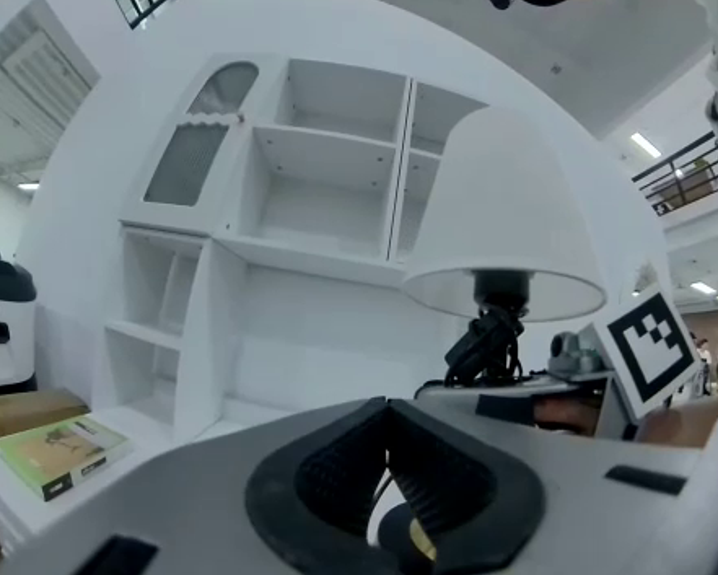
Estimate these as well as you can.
Question: Figure out whether the lamp at (502, 245) or pixel (184, 147) is nearer the camera.
Answer: The lamp at (502, 245).

Question: Figure out whether pixel (586, 114) or pixel (536, 176) is nearer the camera.
Answer: Pixel (536, 176).

Question: Figure out whether pixel (274, 61) or pixel (194, 307) is nearer the camera.
Answer: Pixel (194, 307).

Question: At what distance from the camera does pixel (427, 313) appear? Roughly is fine.
Answer: 792 millimetres.

Question: So how far away from us is pixel (318, 170) in this picture? Roughly is fine.
Answer: 752 millimetres.

